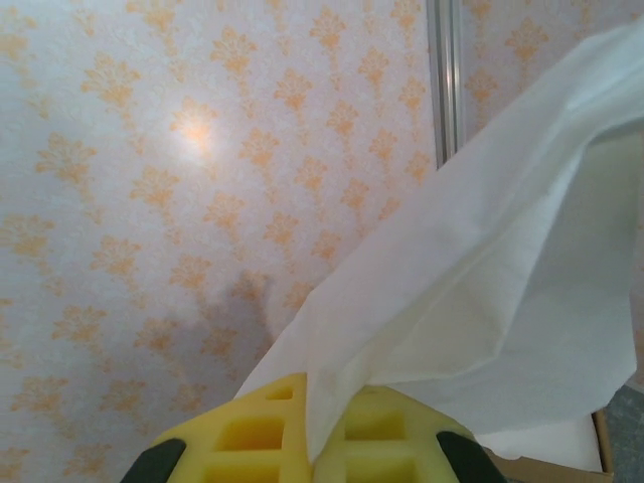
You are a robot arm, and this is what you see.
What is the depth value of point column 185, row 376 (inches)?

Around 22.4 in.

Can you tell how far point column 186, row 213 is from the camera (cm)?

Around 50.2 cm.

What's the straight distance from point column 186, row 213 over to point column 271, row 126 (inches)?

Around 6.3 in.

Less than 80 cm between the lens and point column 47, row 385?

Yes.

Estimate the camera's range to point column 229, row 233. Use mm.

Around 545 mm.

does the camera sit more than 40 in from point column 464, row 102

No.

